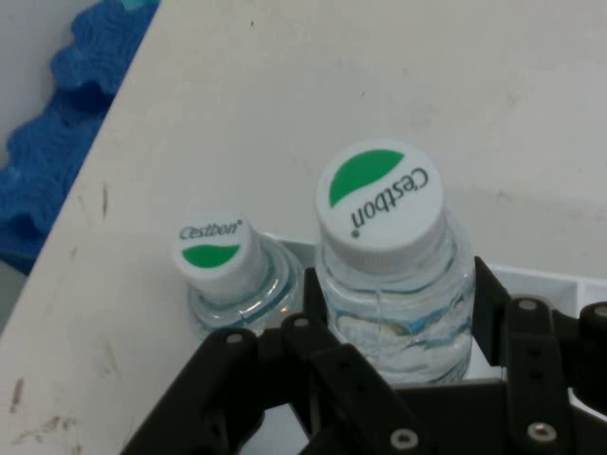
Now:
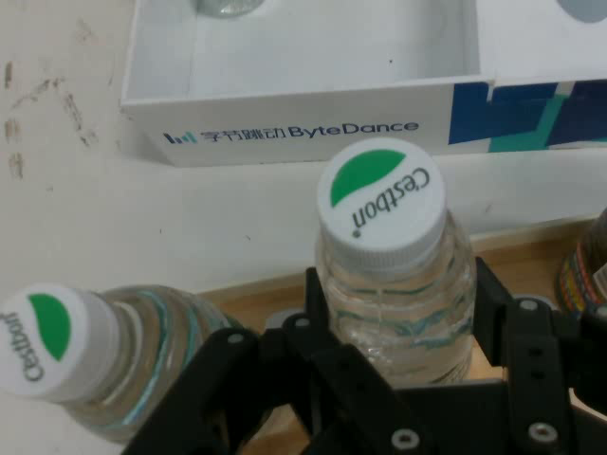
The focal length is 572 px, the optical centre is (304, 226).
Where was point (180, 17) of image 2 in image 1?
hidden
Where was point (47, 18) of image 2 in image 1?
[73, 330]
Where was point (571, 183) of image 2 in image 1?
out of view
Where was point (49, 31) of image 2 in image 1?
[72, 348]
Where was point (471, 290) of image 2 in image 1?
moved
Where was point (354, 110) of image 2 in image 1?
out of view
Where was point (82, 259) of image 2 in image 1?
out of view
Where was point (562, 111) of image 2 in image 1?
out of view
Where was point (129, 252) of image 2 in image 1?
out of view
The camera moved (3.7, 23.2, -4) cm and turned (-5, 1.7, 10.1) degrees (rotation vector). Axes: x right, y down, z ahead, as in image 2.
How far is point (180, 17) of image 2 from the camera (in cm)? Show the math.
In image 1: hidden, so can't triangulate
Depth by eye ≈ 39.8 cm
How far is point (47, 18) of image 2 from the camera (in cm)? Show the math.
In image 1: (73, 330)
Lens distortion: small
Without the rotation = (73, 330) rotated by (5, -1.7, -10.1) degrees = (74, 320)
Disparity in y = 320 − 18 = 302 px
Pixels from centre = 320 − 226 = 94 px
Depth = (focal length × move down − pixels from centre × move ahead) / disparity = (572 × 23.2 − 94 × (-4)) / 302 = (13270.4 − (-376)) / 302 = 13646.4 / 302 = 45.2 cm
